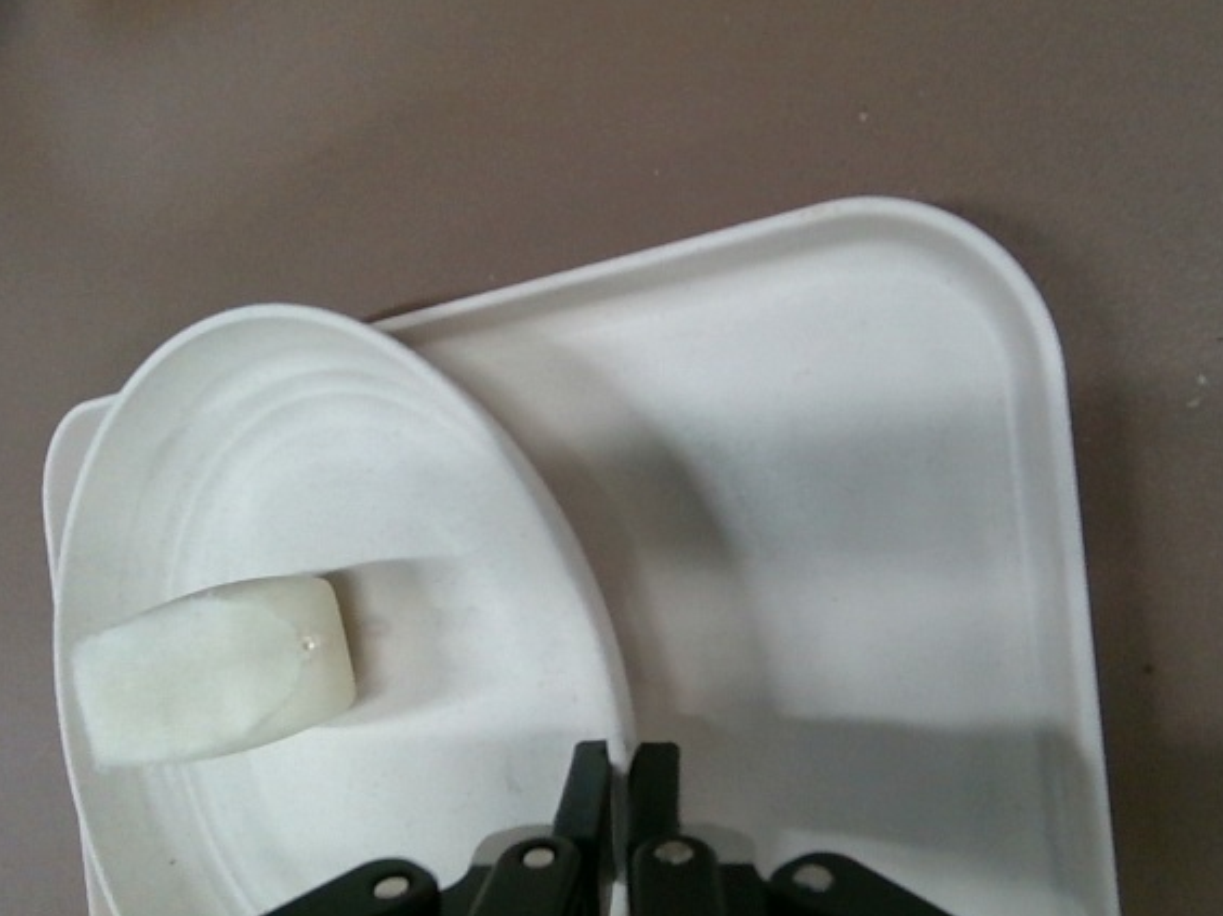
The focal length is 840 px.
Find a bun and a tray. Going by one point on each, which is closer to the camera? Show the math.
Bun: at (211, 668), depth ~ 17.5 cm
Tray: at (873, 505), depth ~ 15.4 cm
Depths: 15.4 < 17.5
Closer to the camera: tray
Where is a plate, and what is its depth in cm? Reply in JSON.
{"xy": [265, 449], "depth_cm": 21.7}
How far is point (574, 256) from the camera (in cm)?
18.4
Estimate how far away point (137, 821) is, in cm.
23.8
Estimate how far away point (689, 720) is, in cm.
17.5
